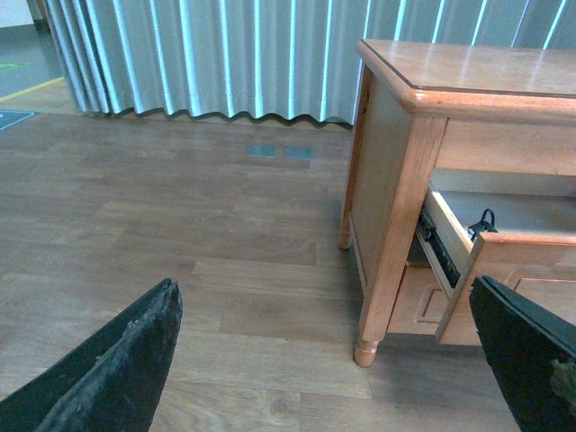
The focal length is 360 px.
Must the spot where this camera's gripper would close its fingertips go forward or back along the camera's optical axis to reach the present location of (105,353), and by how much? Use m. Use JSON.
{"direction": "back", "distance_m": 0.034}

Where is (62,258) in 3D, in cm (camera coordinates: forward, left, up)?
(90.6, 57.4, -9.6)

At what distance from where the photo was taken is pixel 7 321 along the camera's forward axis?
0.736 metres

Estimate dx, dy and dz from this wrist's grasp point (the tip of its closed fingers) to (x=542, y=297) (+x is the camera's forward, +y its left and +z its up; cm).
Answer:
(24.2, -23.6, -5.5)

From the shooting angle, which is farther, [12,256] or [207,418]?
[12,256]

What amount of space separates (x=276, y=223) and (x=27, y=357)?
0.660m

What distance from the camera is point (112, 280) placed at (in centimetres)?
84.9

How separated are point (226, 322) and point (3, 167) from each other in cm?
114.4

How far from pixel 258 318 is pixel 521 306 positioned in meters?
0.720

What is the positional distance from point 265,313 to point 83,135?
134.0cm

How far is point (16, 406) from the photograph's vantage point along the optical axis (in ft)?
0.188

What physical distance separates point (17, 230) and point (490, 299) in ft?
3.975

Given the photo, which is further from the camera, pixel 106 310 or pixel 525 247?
pixel 106 310

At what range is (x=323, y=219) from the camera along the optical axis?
1.105 meters

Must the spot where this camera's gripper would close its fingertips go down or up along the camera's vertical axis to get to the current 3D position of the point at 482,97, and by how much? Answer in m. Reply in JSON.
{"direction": "up", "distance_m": 0.146}

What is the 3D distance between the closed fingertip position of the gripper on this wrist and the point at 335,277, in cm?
79.9

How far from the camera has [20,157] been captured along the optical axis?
54.50 inches

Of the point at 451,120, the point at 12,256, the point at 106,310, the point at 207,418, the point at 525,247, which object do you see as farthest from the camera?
the point at 12,256

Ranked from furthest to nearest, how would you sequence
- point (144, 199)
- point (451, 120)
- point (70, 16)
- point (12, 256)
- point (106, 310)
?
point (70, 16) → point (144, 199) → point (12, 256) → point (106, 310) → point (451, 120)

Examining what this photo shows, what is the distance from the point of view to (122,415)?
0.072 meters

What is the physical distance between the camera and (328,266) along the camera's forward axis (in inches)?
36.21

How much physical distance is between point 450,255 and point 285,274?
1.766ft

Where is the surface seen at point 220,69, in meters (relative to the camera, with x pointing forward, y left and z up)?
(1.714, 0.321, 0.726)

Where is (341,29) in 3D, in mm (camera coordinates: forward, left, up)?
(1619, -244, 872)

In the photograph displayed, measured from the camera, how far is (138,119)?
1807 millimetres

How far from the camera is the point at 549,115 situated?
14.75 inches
